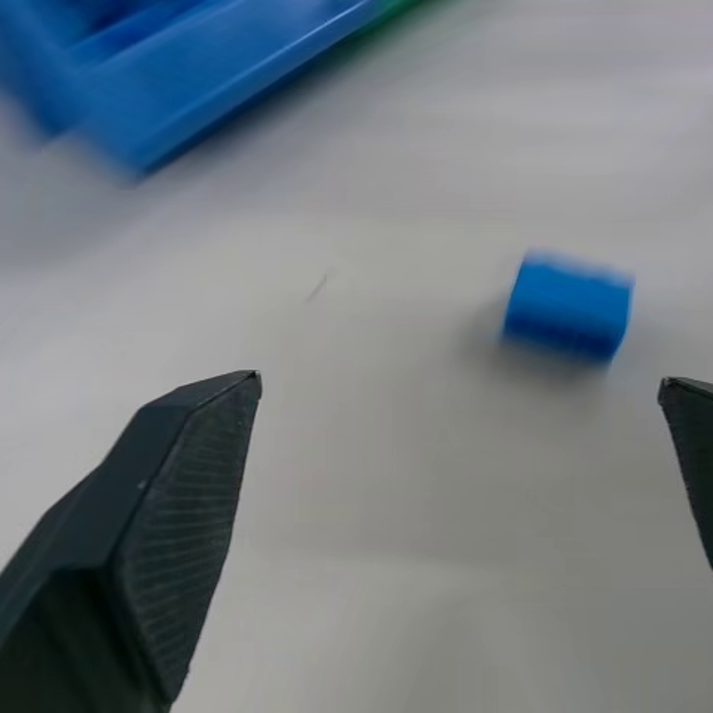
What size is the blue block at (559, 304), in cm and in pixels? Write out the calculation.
True size ≈ 3.1 cm
Edges: (513, 292), (627, 324)
Apparent size = √((627 − 513)² + (324 − 292)²) = 118 px
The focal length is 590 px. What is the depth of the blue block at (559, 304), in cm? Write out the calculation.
Depth = focal length × true size / apparent size = 590 × 3.1 / 118 = 15.5 cm
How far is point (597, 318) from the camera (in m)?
0.15
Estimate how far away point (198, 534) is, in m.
0.07
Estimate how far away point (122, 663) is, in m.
0.06
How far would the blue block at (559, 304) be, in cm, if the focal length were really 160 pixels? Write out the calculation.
Depth = focal length × true size / apparent size = 160 × 3.1 / 118 = 4.2 cm
